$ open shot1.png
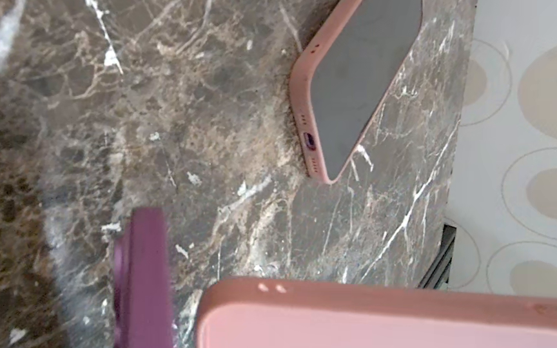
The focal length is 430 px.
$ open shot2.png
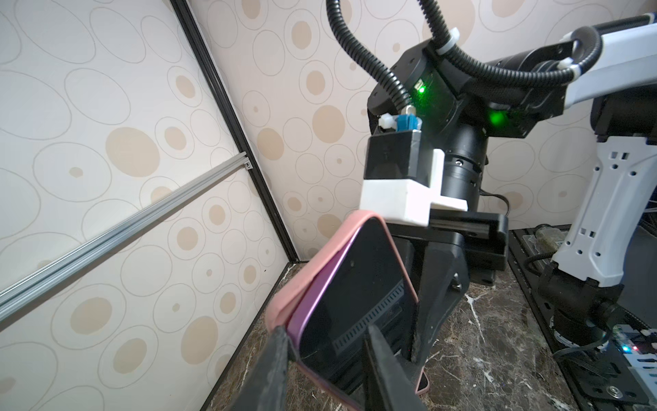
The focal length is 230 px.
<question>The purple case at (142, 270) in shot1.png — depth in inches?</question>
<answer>The camera is 3.0 inches from the purple case at (142, 270) in shot1.png.</answer>
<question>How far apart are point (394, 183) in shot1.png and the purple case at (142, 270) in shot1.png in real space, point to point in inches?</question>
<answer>Just about 13.4 inches.</answer>
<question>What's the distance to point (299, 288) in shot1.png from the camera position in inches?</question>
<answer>Point (299, 288) in shot1.png sits about 4.9 inches away.</answer>
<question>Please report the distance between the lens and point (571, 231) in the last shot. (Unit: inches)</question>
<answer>About 14.0 inches.</answer>
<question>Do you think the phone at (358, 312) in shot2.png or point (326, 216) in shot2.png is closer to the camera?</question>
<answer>Closer: the phone at (358, 312) in shot2.png</answer>
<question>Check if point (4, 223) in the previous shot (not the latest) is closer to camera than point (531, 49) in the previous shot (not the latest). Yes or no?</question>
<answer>Yes.</answer>
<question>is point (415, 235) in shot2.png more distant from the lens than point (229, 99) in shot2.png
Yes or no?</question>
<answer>No.</answer>
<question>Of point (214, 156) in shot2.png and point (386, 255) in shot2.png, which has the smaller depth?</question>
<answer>Pretty sure it's point (386, 255) in shot2.png.</answer>
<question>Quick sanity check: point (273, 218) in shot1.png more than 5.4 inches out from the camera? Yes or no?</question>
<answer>Yes.</answer>
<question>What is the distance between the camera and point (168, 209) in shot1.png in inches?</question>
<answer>Point (168, 209) in shot1.png sits about 6.1 inches away.</answer>
